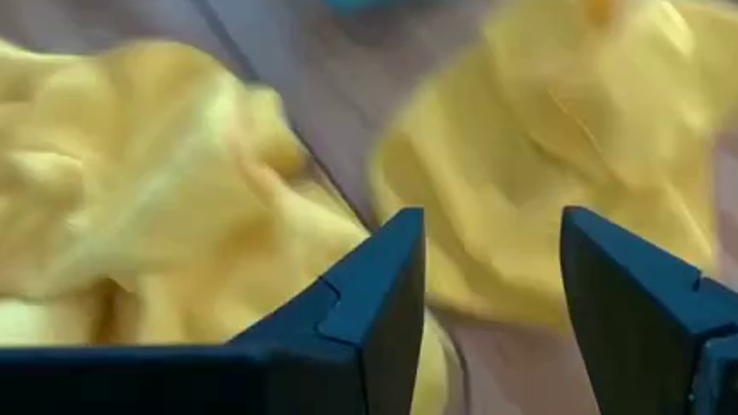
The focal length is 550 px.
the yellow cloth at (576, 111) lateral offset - right 6 cm
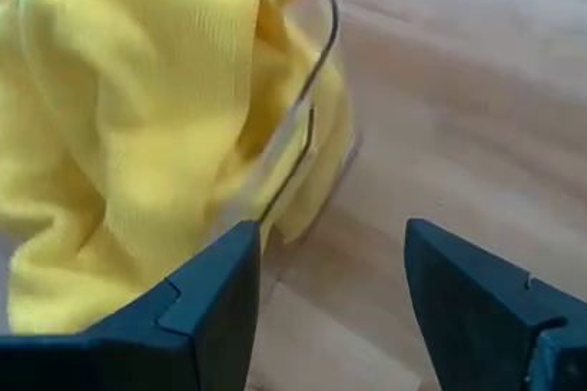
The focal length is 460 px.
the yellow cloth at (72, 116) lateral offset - left 10 cm
